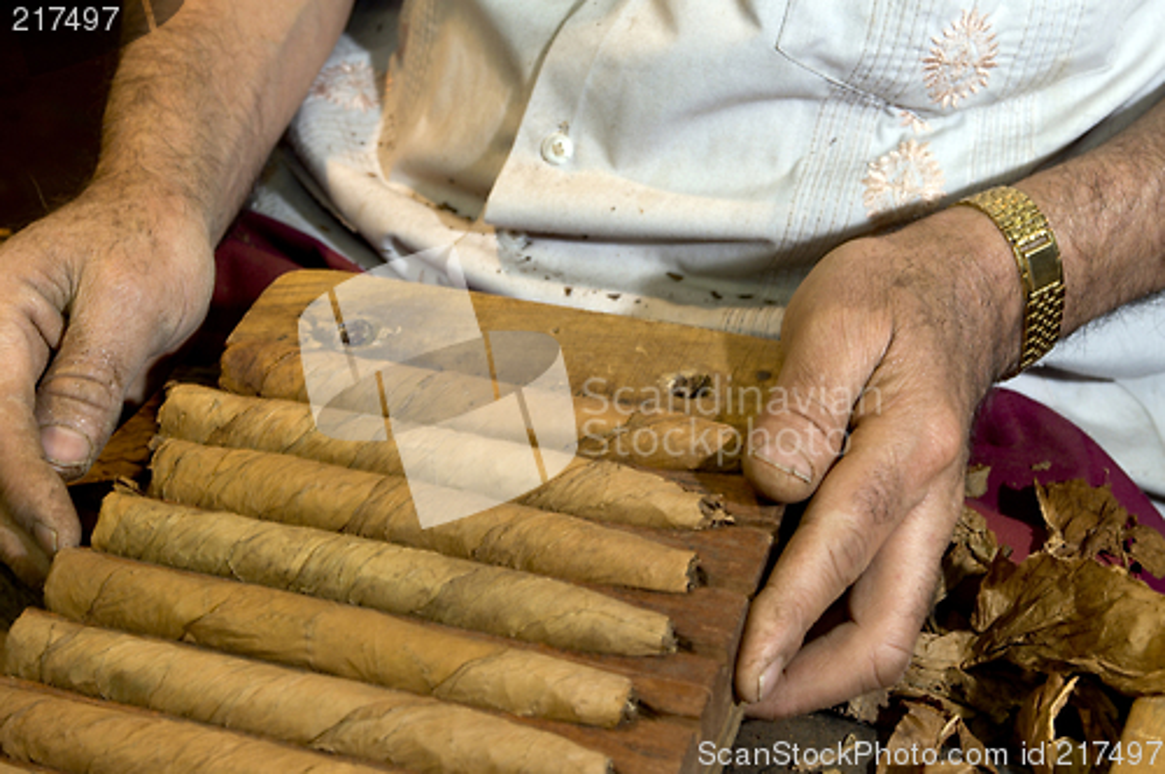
| larger camera distance the gold wristwatch at (1031,266) or the rolled cigar at (329,639) | The gold wristwatch |
| range the gold wristwatch at (1031,266) to the rolled cigar at (329,639) | 24 centimeters |
| est. distance pixel (1010,590) to pixel (133,623) | 24 centimeters |
| pixel (343,455) observed depth | 33 centimeters |
